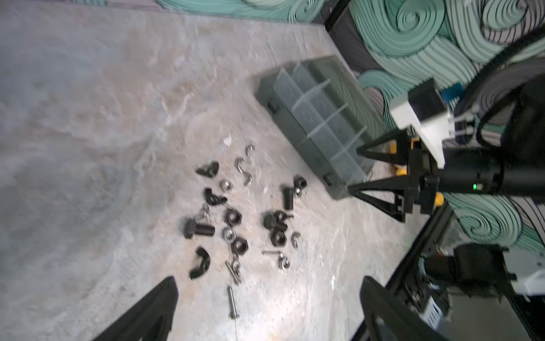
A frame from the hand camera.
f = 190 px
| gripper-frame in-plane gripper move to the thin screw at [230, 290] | 5.7 cm left; 17.9 cm down |
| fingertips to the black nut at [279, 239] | 25.4 cm |
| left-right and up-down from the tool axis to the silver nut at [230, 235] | 6.3 cm left; 13.3 cm down |
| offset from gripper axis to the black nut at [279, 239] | 1.8 cm right; 16.5 cm down |
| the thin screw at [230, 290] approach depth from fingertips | 11.4 cm |
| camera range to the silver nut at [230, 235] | 30.7 cm |
